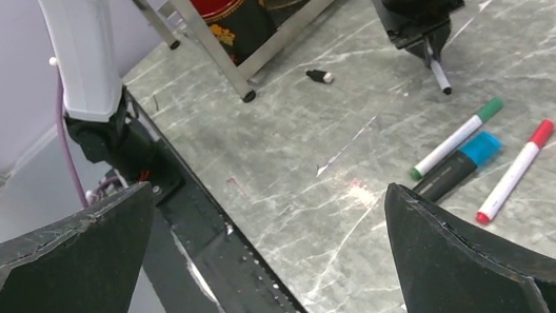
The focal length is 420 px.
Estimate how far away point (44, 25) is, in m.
0.733
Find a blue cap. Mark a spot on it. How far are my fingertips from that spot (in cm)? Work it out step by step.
Where the fingertips would meet: at (266, 194), depth ≈ 14.9 cm
Blue cap: at (482, 149), depth ≈ 40.5 cm
Forward = object depth - fingertip depth = 40.5 - 14.9 = 25.6 cm
Right of the fingertips ≈ 20.3 cm
Down from the fingertips ≈ -1.2 cm
Total distance = √(forward² + right² + down²) = √(25.6² + 20.3² + (-1.2)²) = 32.7 cm
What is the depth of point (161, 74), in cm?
76.4
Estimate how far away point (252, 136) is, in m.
0.573
